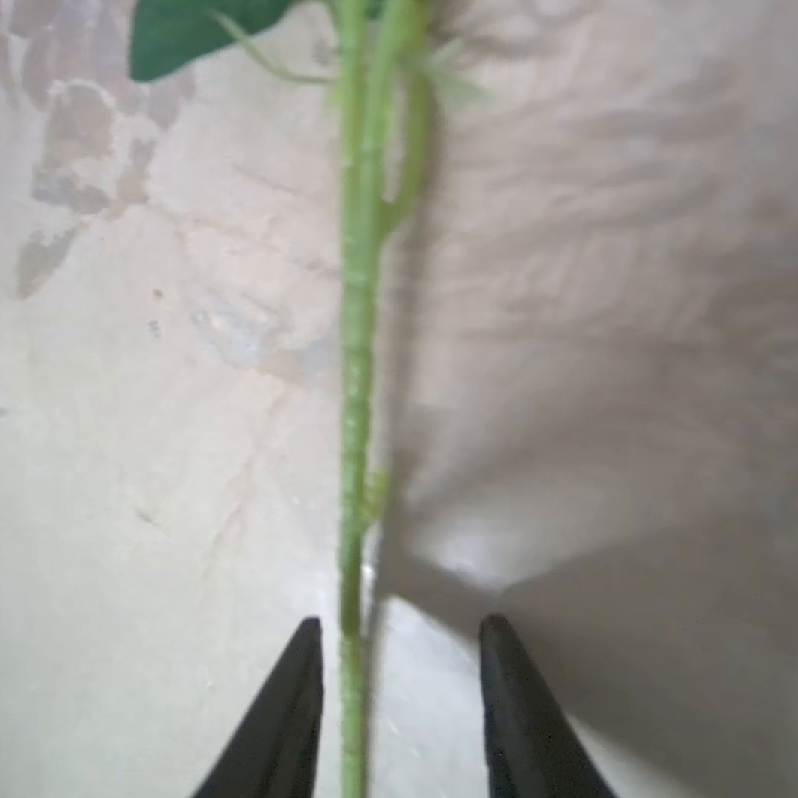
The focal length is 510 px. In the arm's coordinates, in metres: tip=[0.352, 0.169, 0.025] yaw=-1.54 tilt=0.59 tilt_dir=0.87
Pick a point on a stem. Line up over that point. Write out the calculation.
Stem: at (355, 386)
Where the gripper would land: (433, 619)
Offset right in the picture ≈ -0.015 m
Offset up in the picture ≈ 0.045 m
Picture right, in the arm's axes = (cos(yaw), sin(yaw)) = (cos(-1.54), sin(-1.54)) = (0.031, -1.000)
Picture up, in the arm's axes = (-sin(yaw), cos(yaw)) = (1.000, 0.031)
Move = offset right × picture right + offset up × picture up = -0.015 × (0.031, -1.000) + 0.045 × (1.000, 0.031) = (0.045, 0.016) m
Target = tip + move = (0.352, 0.169) + (0.045, 0.016) = (0.397, 0.185) m
Length of the move = √(0.045² + 0.016²) = 0.048 m
Already lined up (within 0.02 m)? 0.048 ≥ 0.02, so no
